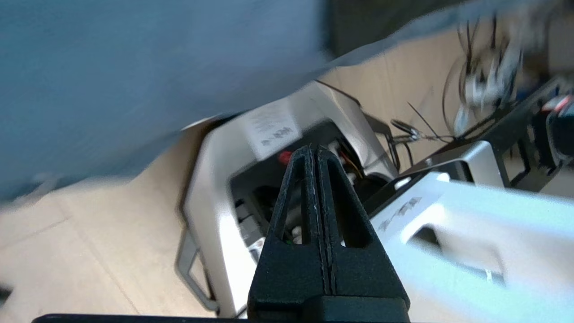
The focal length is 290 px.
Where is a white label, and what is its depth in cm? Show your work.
Location: (270, 124)
Edges: (248, 139), (293, 116)
Size in pixels = sqrt((293 - 248)^2 + (139 - 116)^2) = 51 px
True size: about 11.0 cm
Distance from the camera = focal length * true size / size in pixels = 290 * 11.0 / 51 = 62.5 cm
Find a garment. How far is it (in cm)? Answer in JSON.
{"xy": [90, 133], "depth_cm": 21.1}
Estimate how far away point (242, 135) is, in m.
0.574
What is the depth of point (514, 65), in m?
1.302
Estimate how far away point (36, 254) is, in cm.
64.9
